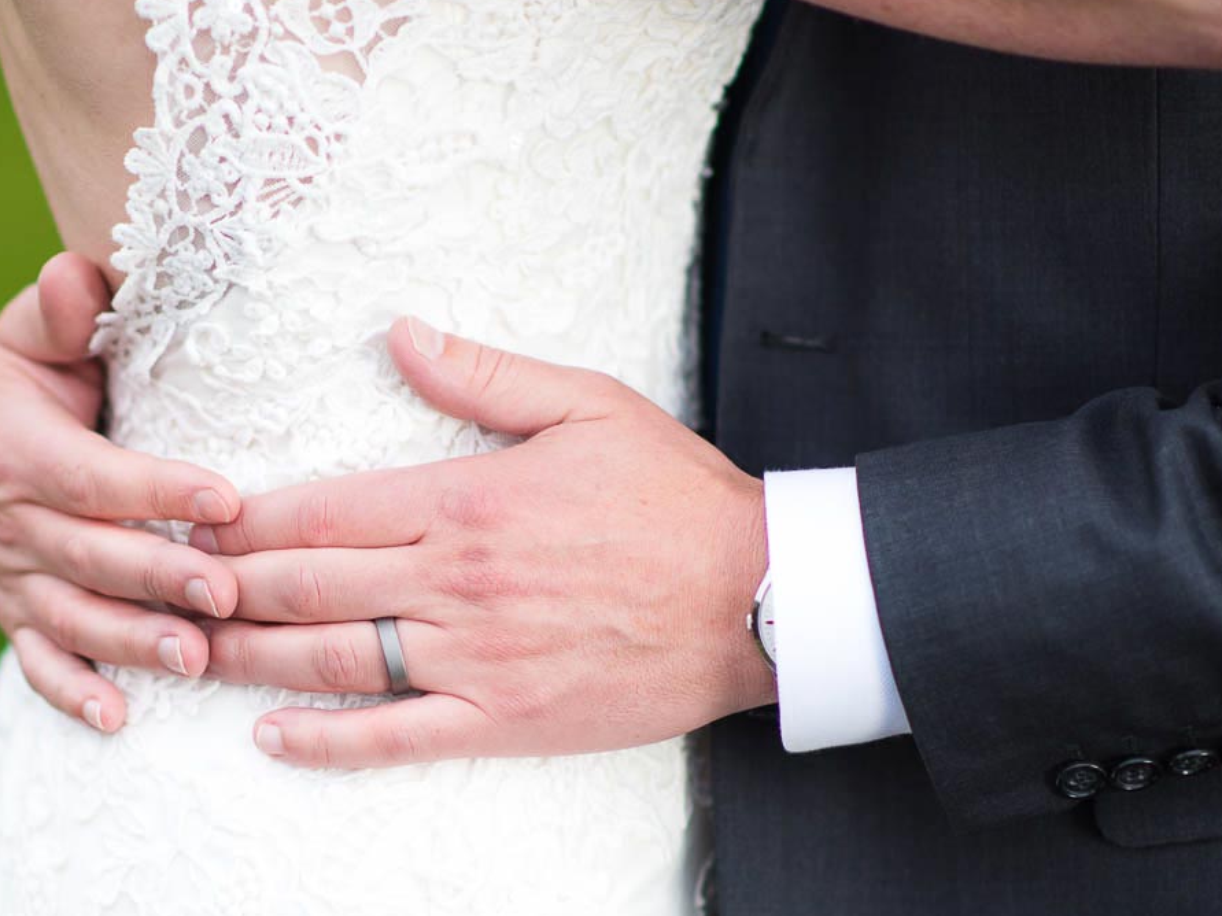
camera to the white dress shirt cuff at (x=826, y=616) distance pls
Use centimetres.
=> 91.8 centimetres.
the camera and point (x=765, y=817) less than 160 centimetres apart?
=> Yes.
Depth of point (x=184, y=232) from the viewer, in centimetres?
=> 91.8 centimetres.
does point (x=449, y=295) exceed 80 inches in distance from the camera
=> No.
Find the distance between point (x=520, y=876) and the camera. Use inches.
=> 36.9 inches.
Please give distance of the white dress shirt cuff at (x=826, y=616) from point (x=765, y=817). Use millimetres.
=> 102 millimetres.
